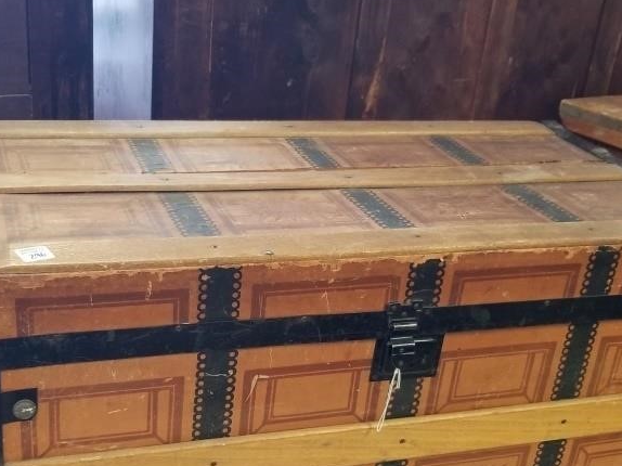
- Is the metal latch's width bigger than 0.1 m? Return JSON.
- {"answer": false}
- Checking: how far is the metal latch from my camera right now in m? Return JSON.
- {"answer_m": 1.44}
